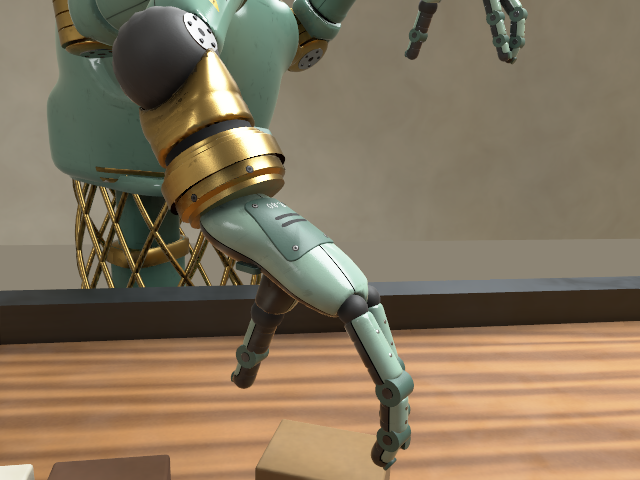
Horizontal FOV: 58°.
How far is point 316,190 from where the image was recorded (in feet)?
13.129

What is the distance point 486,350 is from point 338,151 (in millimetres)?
3455

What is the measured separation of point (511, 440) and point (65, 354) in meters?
0.396

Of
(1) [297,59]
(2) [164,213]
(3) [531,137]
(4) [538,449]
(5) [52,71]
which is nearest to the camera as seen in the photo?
(4) [538,449]

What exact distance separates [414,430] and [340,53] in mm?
3608

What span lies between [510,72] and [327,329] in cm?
385.8

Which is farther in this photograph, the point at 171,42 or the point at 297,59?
the point at 297,59

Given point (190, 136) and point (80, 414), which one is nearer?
point (190, 136)

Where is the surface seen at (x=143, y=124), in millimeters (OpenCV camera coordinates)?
(-93, -61, 301)

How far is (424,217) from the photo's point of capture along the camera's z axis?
419.1cm

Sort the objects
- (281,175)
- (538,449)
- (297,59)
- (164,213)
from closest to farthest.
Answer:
(281,175)
(538,449)
(164,213)
(297,59)

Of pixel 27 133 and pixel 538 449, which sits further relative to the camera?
pixel 27 133

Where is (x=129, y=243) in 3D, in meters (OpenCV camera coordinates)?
(-0.307, 0.006, 0.924)

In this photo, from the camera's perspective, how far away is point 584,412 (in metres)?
0.470

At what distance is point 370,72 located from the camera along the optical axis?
383.9 cm

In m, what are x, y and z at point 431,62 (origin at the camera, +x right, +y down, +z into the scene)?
(0.756, -1.203, 3.888)

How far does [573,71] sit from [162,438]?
4.338m

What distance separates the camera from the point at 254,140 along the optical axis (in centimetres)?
27.9

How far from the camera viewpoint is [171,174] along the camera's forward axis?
277 millimetres

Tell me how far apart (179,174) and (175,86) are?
0.165ft

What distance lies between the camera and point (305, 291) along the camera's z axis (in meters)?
0.270

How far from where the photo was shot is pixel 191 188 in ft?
0.904

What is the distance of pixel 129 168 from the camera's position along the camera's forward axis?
2.600 feet
